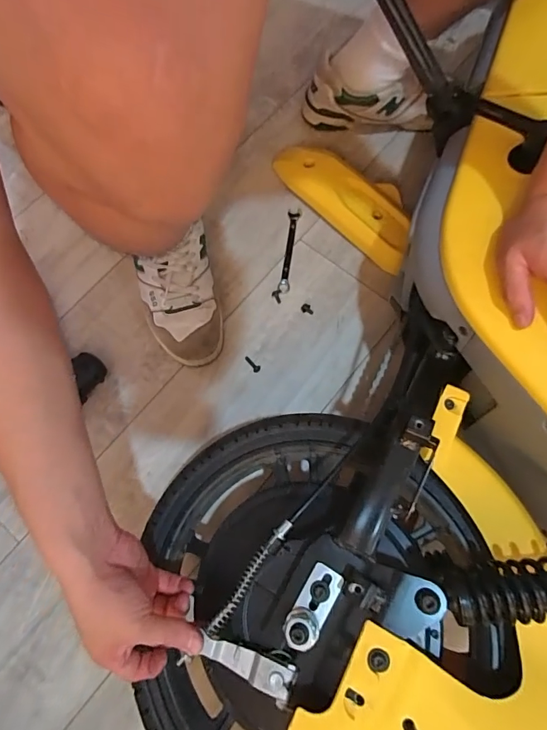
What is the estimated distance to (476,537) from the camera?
39.0 centimetres

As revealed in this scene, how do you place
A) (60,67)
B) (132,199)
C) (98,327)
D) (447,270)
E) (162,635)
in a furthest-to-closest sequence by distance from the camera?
(98,327), (447,270), (162,635), (132,199), (60,67)

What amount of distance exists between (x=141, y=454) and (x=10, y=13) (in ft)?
1.681

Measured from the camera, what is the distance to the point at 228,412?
60.5cm

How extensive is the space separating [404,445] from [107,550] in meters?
0.265

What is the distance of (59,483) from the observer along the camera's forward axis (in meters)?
0.312

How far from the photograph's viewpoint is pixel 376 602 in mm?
328

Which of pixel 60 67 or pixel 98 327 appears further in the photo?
pixel 98 327

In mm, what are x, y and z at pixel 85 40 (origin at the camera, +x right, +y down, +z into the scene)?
(-67, -115, 146)

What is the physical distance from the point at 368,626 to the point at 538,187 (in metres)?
0.374

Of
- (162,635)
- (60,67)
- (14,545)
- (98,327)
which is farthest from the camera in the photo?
(98,327)

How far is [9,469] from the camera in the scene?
302 millimetres

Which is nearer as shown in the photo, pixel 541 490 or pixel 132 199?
pixel 132 199

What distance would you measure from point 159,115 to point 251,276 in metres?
0.507

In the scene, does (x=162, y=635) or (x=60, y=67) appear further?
(x=162, y=635)

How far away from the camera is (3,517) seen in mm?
553

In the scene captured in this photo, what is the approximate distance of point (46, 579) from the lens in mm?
538

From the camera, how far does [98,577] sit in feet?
1.020

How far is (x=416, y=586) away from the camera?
327mm

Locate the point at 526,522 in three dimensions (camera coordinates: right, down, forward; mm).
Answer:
(219, 138, 384)

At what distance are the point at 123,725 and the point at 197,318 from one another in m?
0.504

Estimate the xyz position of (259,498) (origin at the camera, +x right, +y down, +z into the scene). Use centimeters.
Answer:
(-1.6, 14.0, 44.1)

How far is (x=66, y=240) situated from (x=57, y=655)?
59.5 cm
